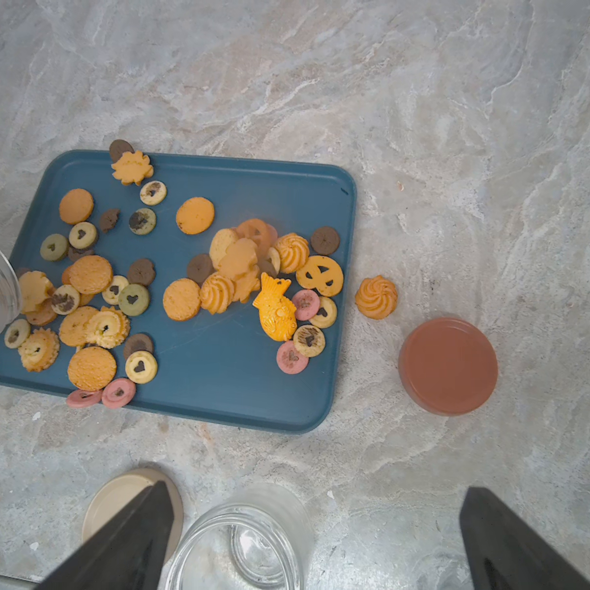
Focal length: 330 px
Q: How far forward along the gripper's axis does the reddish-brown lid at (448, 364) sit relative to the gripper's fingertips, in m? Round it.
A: About 0.18 m.
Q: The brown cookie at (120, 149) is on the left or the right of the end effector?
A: Left.
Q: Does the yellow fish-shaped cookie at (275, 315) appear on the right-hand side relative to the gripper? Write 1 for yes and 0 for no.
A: 0
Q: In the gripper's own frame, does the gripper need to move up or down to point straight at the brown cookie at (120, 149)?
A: Up.
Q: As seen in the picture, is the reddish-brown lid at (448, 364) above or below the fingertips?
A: Above.
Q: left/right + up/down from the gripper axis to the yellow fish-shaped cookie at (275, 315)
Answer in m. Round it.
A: Left 0.04 m, down 0.05 m.
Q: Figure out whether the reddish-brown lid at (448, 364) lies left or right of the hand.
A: Right.
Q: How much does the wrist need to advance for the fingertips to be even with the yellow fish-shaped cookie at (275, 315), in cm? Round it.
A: About 21 cm.
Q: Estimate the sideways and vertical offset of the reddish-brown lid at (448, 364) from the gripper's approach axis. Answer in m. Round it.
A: Right 0.12 m, down 0.08 m.
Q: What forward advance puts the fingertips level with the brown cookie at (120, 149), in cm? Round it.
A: About 37 cm.
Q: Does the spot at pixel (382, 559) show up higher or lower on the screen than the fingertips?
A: Lower.
